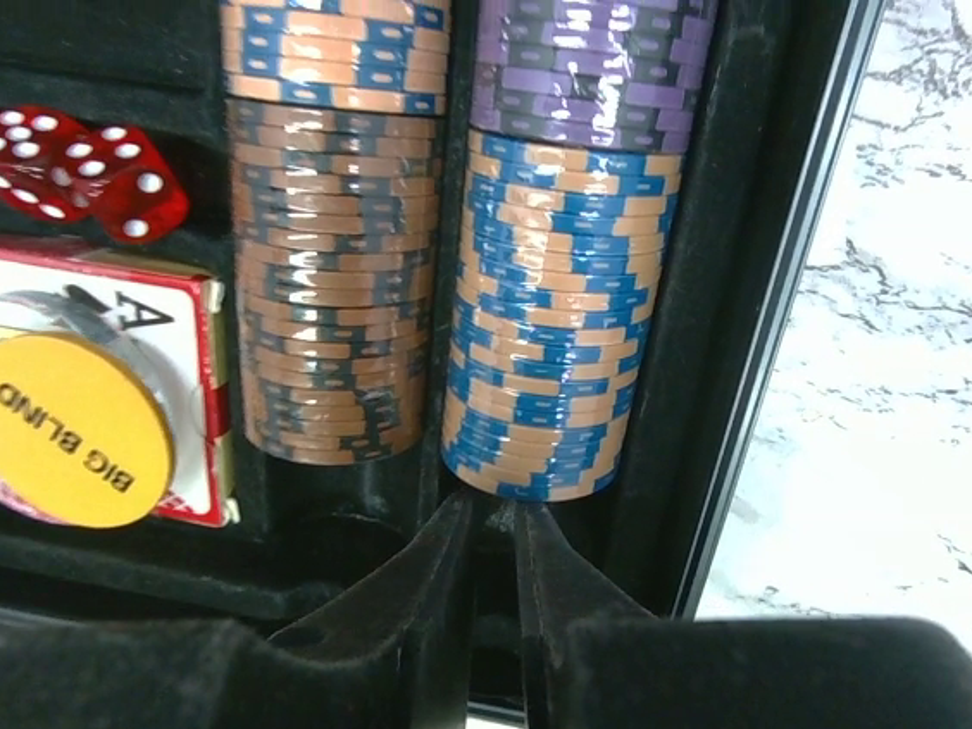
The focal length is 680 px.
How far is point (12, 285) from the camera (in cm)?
15.1
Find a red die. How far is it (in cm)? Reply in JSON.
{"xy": [112, 168], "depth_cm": 13.6}
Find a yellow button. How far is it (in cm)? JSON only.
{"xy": [71, 429], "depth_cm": 15.0}
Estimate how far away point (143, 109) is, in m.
0.138
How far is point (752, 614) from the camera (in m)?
0.200
